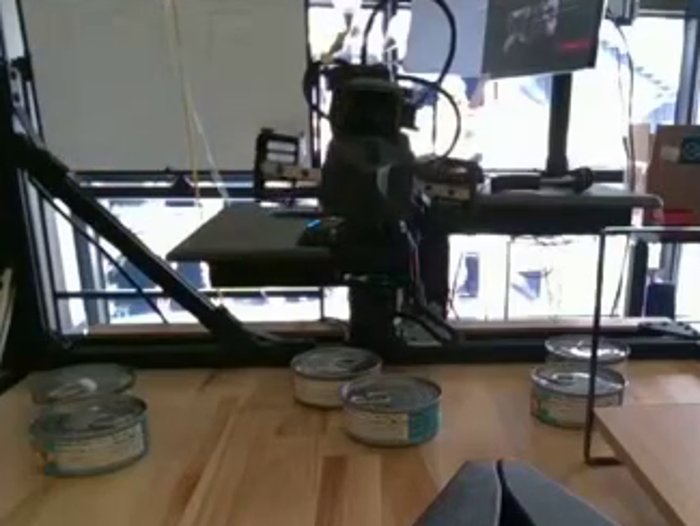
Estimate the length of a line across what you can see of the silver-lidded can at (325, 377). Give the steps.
Physical size ~ 6.7 cm
Edge pixels: (294, 377), (365, 377)
Apparent size = 365 - 294 = 71 px
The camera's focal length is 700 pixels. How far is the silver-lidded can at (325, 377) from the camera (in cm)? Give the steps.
Distance from the camera = focal length * physical size / apparent size = 700 * 6.7 / 71 = 66.1 cm
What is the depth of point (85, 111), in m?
3.461
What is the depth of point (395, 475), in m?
0.525
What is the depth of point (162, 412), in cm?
63.5
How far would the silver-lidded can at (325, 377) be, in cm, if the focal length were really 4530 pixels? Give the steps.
Distance from the camera = focal length * physical size / apparent size = 4530 * 6.7 / 71 = 427.5 cm
